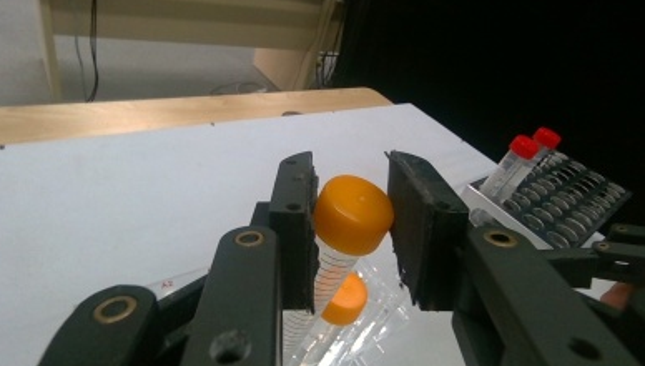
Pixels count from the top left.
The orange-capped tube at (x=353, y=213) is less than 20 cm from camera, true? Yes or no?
yes

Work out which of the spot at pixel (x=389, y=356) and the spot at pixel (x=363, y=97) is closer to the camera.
the spot at pixel (x=389, y=356)

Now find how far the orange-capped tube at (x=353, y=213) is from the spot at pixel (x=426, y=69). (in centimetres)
126.0 cm

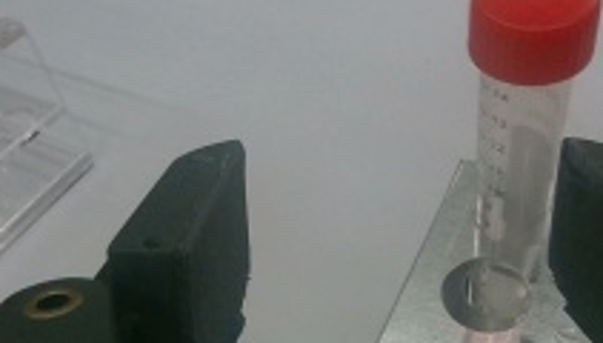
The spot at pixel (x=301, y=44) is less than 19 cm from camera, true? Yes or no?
no

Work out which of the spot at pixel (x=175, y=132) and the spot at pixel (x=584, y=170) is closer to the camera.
the spot at pixel (x=584, y=170)

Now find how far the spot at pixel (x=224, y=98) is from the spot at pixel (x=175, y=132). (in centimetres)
3.0 cm

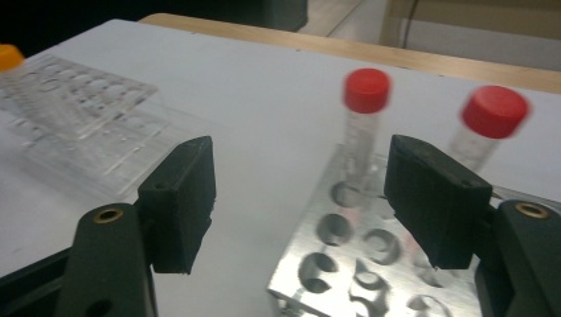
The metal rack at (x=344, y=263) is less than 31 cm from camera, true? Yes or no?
yes

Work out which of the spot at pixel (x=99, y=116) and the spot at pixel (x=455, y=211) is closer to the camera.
the spot at pixel (x=455, y=211)

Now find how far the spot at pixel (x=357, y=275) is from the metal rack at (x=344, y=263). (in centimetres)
0.7 cm

